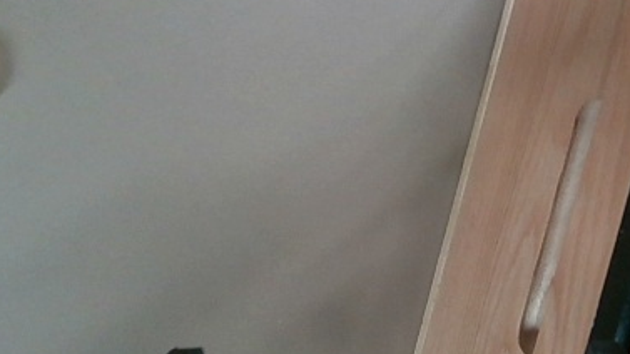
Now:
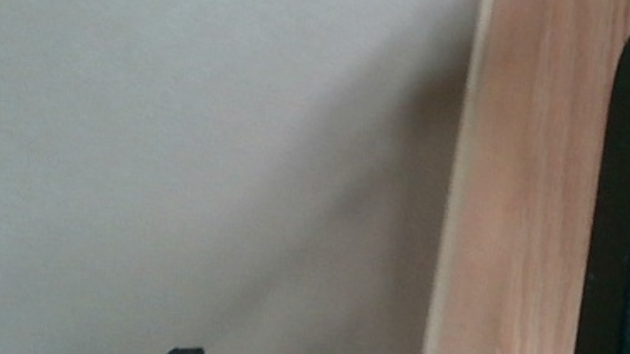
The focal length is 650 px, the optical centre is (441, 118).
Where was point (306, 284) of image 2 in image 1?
[336, 217]
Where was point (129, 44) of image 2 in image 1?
[207, 6]
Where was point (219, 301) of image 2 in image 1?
[264, 222]
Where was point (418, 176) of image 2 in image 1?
[440, 136]
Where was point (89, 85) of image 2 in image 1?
[173, 38]
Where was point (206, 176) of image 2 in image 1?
[261, 119]
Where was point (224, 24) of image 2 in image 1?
out of view
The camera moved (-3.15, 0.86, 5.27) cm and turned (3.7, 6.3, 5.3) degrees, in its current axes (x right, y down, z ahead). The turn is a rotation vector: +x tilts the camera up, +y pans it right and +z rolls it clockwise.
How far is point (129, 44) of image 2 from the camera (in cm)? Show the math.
In image 1: (207, 6)
Lens distortion: small
With the camera's turn undone = (207, 6) rotated by (-3.7, -6.3, -5.3) degrees = (117, 71)
Shift in y = 71 - 44 = 27 px
Pixels from centre = 71 - 118 = -47 px
Depth = (focal length * move down - pixels from centre * move ahead) / shift = (650 * 0.86 - (-47) * 5.27) / 27 = (559 - (-247.69)) / 27 = 806.69 / 27 = 29.9 cm
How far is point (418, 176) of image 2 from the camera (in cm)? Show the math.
In image 1: (440, 136)
Lens distortion: small
With the camera's turn undone = (440, 136) rotated by (-3.7, -6.3, -5.3) degrees = (372, 182)
Shift in x = 372 - 418 = -46 px
Pixels from centre = 372 - 441 = -69 px
Depth = (focal length * move right - pixels from centre * move ahead) / shift = (650 * (-3.15) - (-69) * 5.27) / (-46) = (-2047.5 - (-363.63)) / (-46) = -1683.87 / (-46) = 36.6 cm
